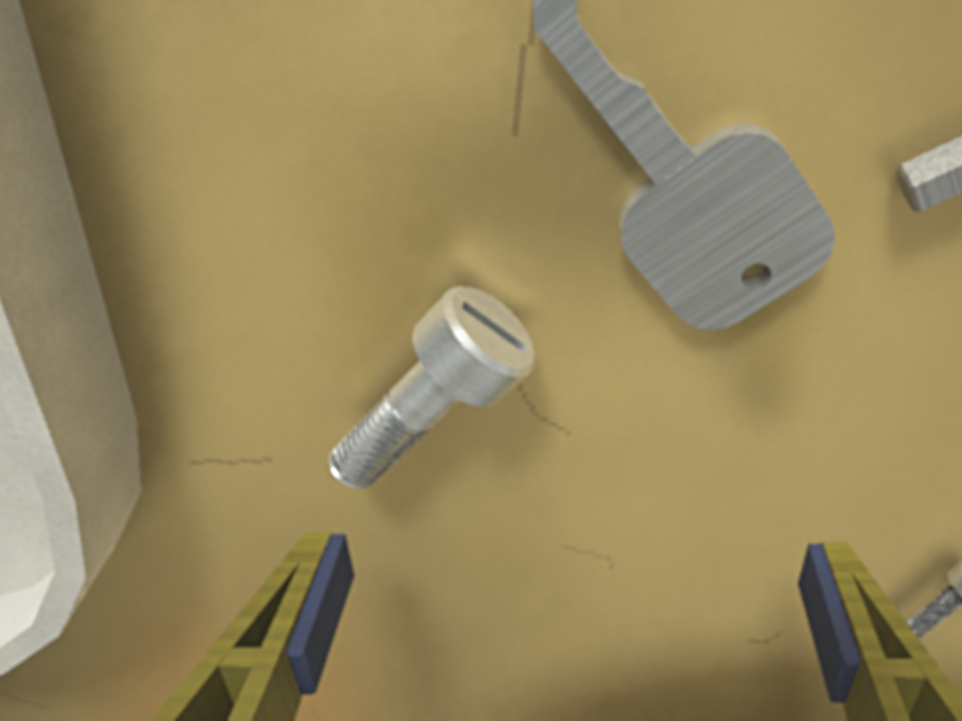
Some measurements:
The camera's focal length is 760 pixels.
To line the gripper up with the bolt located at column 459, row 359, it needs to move 1.4 cm left.
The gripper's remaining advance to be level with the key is 1.4 cm.
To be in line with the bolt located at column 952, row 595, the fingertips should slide 6.9 cm right.
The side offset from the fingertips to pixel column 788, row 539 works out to 3.7 cm right.
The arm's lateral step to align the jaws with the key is 1.5 cm right.
